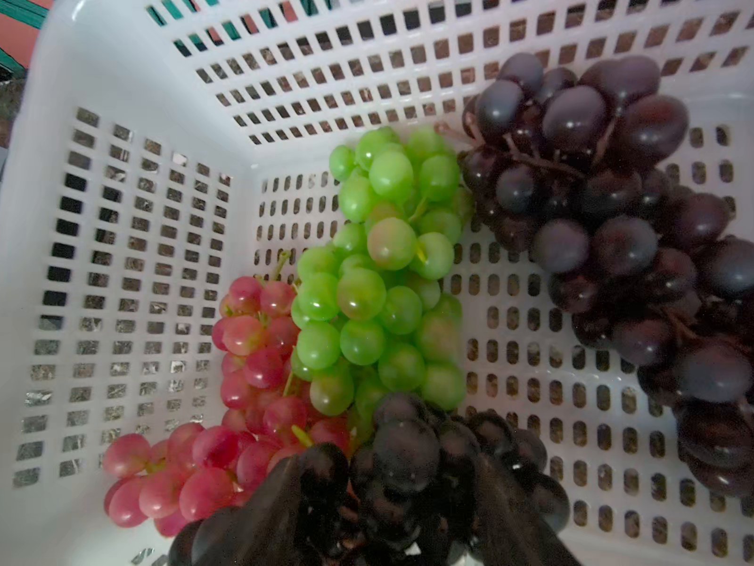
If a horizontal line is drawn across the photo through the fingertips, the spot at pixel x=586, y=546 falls below it.
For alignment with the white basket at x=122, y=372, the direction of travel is left.
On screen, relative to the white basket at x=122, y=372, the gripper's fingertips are lower.
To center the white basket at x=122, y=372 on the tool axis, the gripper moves 13.9 cm left and 2.3 cm down.
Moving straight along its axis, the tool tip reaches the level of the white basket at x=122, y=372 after 6.8 cm.
